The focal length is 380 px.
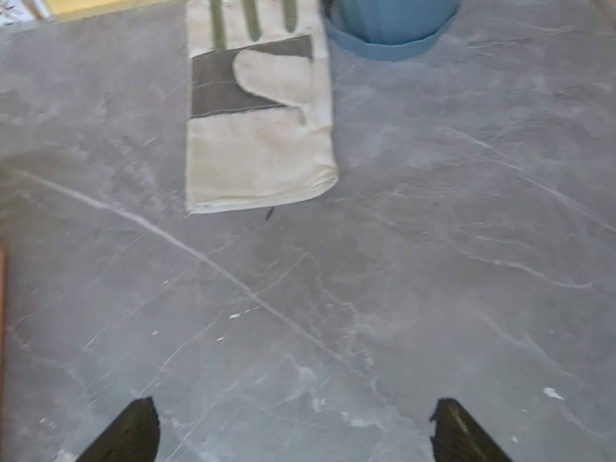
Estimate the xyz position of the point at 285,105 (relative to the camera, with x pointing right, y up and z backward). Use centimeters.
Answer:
(-2.1, 10.7, -34.2)

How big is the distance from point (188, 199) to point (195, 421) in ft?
0.493

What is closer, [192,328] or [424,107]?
[192,328]

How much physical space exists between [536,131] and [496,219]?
0.293ft

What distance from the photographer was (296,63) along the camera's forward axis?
35.4cm

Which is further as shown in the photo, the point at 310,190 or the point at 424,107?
the point at 424,107

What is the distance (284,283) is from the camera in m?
0.287

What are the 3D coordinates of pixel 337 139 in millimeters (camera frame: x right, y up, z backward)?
(25, 75, -330)

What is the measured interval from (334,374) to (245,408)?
0.203 feet

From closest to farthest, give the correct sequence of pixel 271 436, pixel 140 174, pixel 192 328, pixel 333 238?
pixel 271 436 < pixel 192 328 < pixel 333 238 < pixel 140 174

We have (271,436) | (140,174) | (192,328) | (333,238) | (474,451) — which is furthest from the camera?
(140,174)

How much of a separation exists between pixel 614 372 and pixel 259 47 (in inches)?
14.36

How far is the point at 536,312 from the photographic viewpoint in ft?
0.903

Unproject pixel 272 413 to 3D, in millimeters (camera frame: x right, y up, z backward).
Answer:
(-24, -109, -256)

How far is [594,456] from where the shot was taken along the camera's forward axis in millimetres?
245

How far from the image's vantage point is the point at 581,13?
37.6cm

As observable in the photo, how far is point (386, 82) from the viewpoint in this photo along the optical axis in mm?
353

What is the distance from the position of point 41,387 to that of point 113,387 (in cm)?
5.3

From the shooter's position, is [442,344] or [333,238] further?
[333,238]

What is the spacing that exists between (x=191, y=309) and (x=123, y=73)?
0.813 feet

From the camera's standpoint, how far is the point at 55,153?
33.8cm

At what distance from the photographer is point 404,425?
25.2 cm

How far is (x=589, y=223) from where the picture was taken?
298mm
